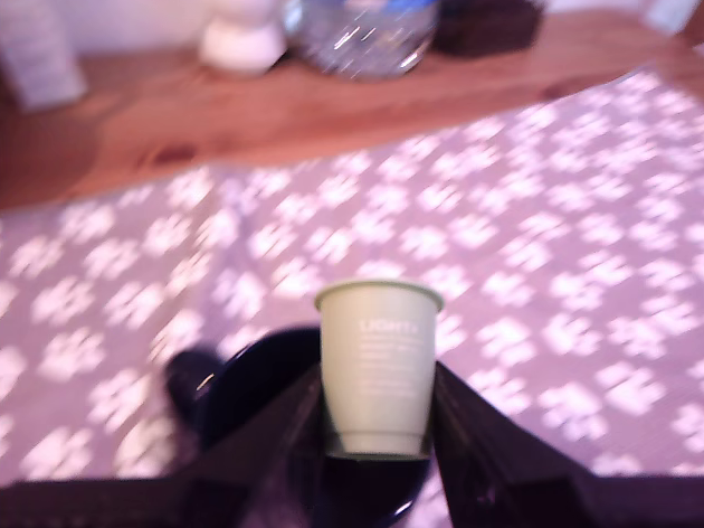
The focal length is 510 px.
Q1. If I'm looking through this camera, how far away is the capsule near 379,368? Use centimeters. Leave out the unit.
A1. 10.7

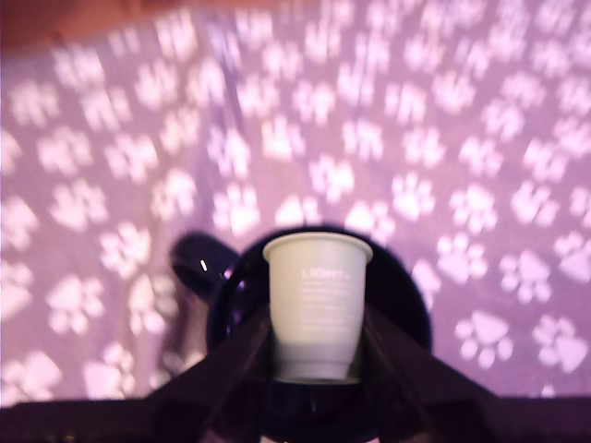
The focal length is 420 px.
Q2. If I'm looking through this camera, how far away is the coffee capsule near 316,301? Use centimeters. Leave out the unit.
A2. 11.2

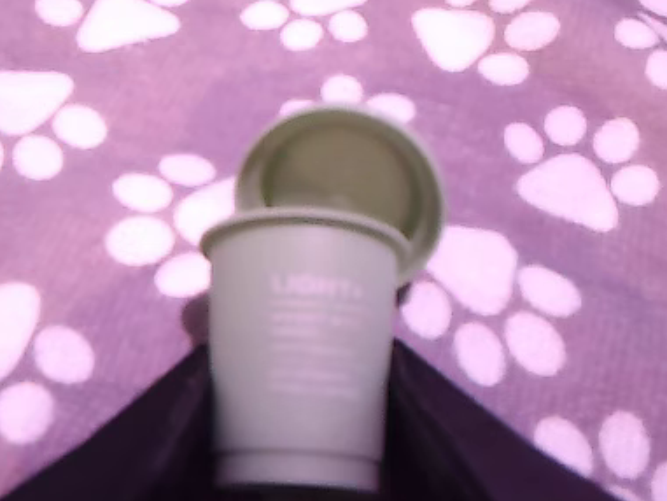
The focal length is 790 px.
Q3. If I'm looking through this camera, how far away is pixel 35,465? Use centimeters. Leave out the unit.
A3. 12.1

